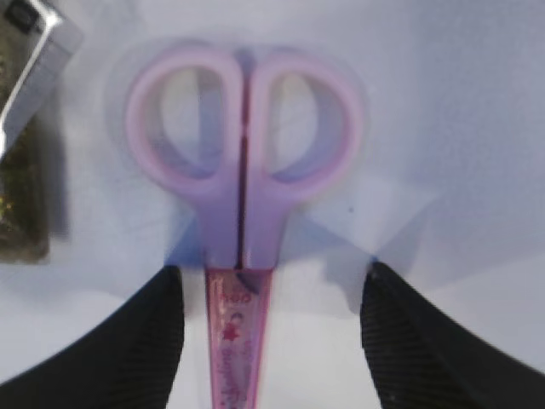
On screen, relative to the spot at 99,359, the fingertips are higher.
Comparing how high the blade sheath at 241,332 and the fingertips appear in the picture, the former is lower.
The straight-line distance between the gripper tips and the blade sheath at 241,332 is 18 mm.
